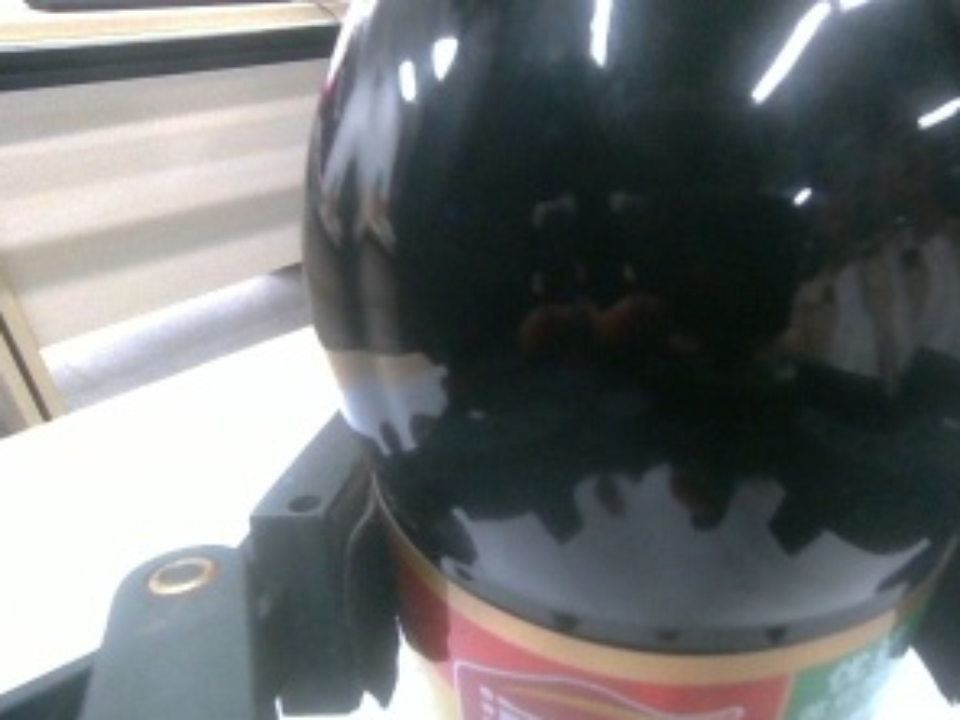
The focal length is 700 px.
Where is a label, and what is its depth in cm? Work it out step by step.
Location: (565, 705)
Opposite edges: (425, 657), (874, 699)
Apparent span = √((874 - 425)² + (699 - 657)²) = 451 px
Actual span ≈ 4.8 cm
Distance from the camera = focal length · actual span / apparent span = 700 · 4.8 / 451 = 7.5 cm
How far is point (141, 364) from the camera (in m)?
1.439
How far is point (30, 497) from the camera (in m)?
0.285
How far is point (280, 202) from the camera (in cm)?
146.1
